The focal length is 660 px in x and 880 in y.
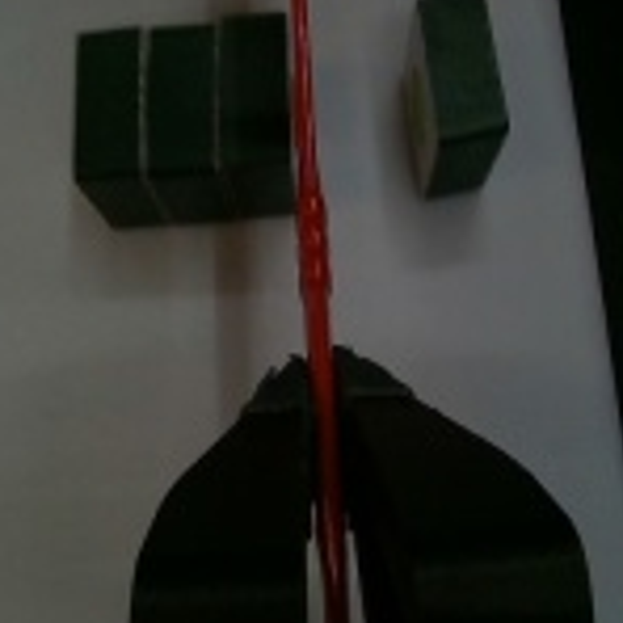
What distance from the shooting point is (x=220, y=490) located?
85 mm

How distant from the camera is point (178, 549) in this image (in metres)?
0.08

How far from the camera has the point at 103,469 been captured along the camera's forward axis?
0.21 metres

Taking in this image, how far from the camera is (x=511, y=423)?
20.6 cm

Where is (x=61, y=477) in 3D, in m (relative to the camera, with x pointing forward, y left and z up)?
(0.209, 0.080, -0.040)

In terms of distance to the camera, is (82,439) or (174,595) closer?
(174,595)

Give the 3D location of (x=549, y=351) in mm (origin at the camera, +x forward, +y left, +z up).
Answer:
(209, -75, -9)

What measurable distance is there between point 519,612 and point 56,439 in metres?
0.17

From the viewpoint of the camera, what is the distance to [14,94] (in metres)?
0.23

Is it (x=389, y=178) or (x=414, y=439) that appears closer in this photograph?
(x=414, y=439)

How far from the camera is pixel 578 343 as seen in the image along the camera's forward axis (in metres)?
0.21

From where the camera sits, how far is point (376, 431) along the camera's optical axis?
9.7 cm

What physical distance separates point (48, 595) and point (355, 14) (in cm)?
17.7

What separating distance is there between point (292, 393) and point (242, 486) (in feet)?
0.08

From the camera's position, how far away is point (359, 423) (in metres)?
0.10

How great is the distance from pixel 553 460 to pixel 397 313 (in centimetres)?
5.8

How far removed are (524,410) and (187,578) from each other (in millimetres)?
155

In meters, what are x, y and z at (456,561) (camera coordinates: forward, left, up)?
(0.073, -0.016, -0.021)

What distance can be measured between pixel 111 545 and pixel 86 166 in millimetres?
88

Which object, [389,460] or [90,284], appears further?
[90,284]

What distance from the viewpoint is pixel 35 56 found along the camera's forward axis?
0.23 m
